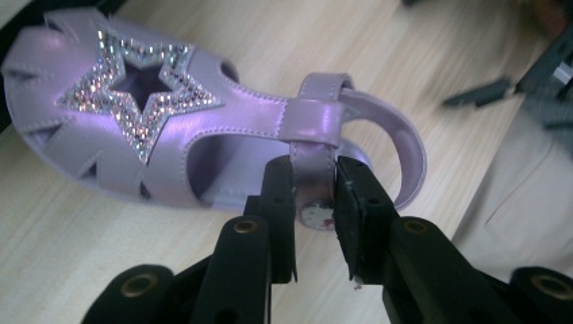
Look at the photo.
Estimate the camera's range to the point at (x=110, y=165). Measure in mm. Approximately 112mm.
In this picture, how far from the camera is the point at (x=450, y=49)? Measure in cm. Approximately 22.0cm.
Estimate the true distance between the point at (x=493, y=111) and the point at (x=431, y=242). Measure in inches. Approximately 8.1in.
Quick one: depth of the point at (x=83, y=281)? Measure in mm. Approximately 161mm.
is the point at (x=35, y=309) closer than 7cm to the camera Nope.
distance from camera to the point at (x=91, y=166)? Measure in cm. Approximately 11.5cm.
